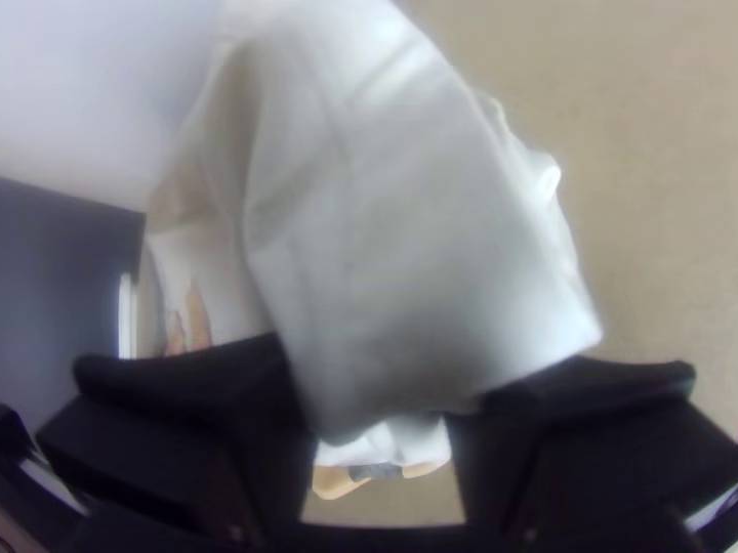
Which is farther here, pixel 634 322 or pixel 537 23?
pixel 537 23

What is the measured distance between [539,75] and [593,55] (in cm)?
2.4

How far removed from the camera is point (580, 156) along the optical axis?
9.7cm

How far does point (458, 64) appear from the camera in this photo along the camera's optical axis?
0.131m

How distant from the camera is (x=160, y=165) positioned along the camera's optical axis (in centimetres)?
70.1

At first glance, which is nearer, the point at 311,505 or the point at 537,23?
the point at 537,23

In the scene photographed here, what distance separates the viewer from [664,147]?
76mm

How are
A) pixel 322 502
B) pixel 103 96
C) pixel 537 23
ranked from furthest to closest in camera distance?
1. pixel 103 96
2. pixel 322 502
3. pixel 537 23

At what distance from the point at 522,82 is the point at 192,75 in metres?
0.459

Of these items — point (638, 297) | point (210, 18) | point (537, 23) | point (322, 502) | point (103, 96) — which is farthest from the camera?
point (103, 96)

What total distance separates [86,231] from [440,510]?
158.4 centimetres

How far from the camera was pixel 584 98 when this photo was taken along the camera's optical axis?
9.5cm

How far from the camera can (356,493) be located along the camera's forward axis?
5.96 inches

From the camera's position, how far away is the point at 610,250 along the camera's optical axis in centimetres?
9.0

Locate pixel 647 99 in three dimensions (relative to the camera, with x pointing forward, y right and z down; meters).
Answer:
(0.079, 0.093, -0.056)

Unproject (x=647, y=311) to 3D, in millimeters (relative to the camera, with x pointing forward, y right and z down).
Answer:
(80, 82, 13)

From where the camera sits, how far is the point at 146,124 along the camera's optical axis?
1.662 ft

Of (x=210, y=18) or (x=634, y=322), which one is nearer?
(x=634, y=322)

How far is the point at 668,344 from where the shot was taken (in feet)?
0.244

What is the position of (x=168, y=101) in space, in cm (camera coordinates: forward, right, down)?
(44.4, -32.6, -26.5)

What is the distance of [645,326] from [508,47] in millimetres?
120

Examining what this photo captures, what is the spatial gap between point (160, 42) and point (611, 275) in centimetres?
49.7

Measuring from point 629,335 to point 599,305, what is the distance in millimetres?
14
